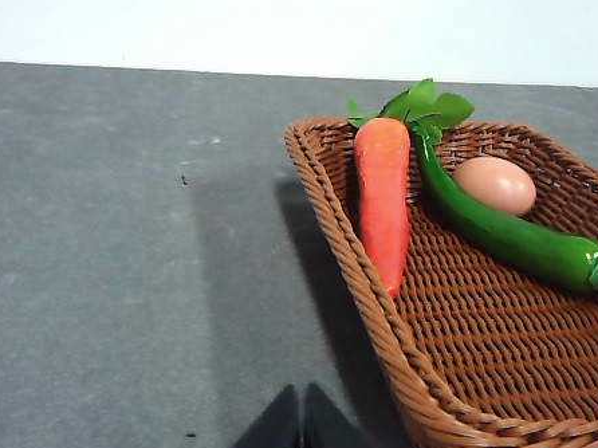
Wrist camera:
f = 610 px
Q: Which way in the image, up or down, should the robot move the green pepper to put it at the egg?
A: up
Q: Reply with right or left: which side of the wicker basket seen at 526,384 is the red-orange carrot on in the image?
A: left
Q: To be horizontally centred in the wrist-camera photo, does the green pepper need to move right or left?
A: left
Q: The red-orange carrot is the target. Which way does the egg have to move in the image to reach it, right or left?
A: left
